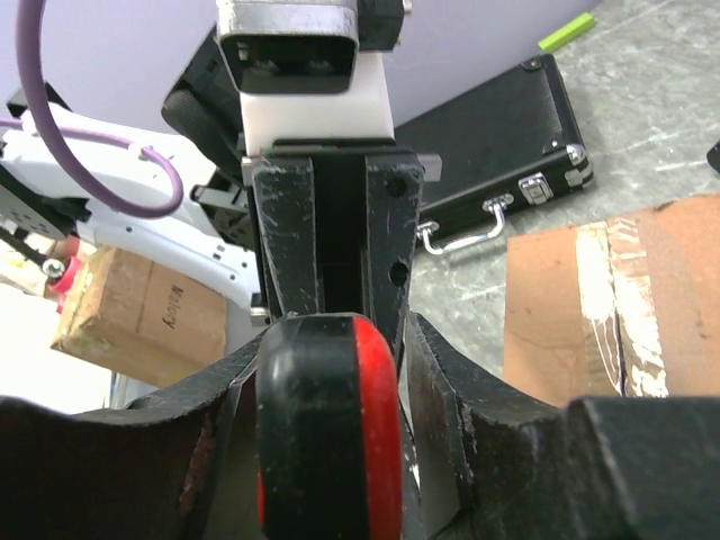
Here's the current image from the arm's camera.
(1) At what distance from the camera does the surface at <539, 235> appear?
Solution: 14.9 inches.
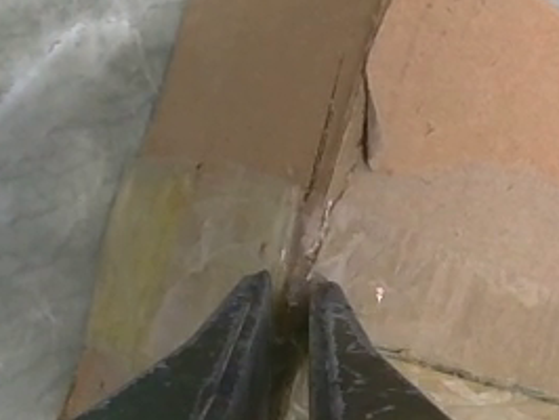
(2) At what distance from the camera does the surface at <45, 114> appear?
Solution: 8.8 inches.
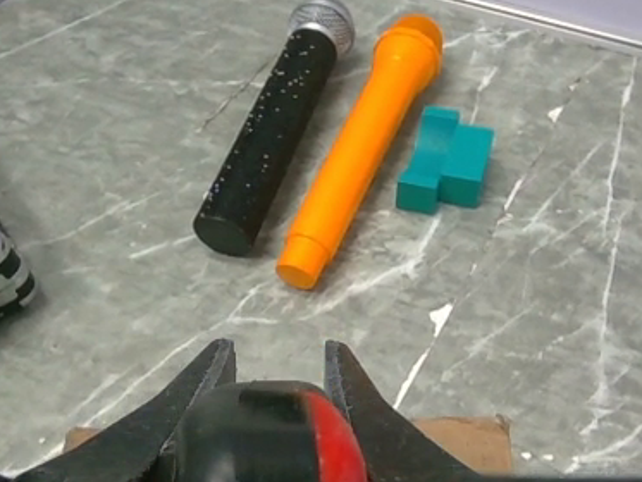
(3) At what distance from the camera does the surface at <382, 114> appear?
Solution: 17.8 inches.
